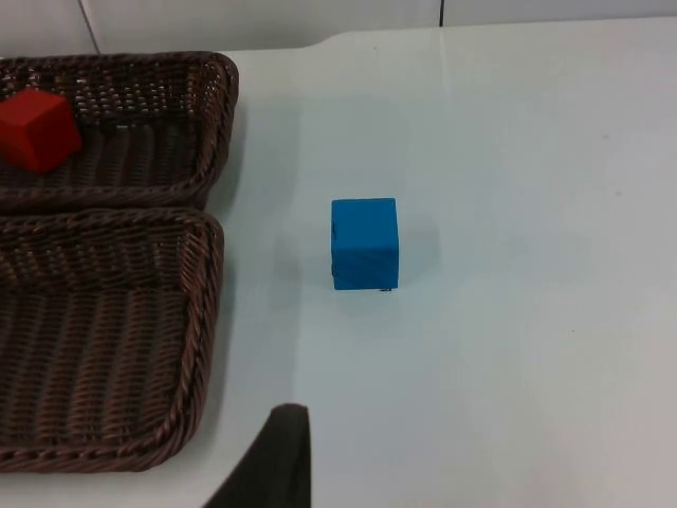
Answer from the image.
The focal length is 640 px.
Checking: how far is the blue cube at pixel 365,245 from the surface at 218,76? In centimeters, please. Round it. Digits only. -> 23
Where along the depth axis is the surface at 400,487, counting from the camera? In centimeters, please. Round it. Digits only. -> 39
Does the gap between the lens and the blue cube at pixel 365,245 exceed 100 cm? Answer yes or no. -> No.
Which one's further back, the surface at 47,69 or the surface at 147,459? -> surface at 47,69
How long would a straight line from the surface at 476,77 to the surface at 197,327 be? In centimeters, please. Round it. Digits only. -> 41
Tell me if the surface at 243,311 is farther away than the surface at 218,76. Answer yes or no. -> No.
hey which is further back, the surface at 197,327 or the surface at 476,77 -> surface at 476,77
The surface at 147,459 is how far from the surface at 243,311? In centimeters, please. Round it. Digits only. -> 15
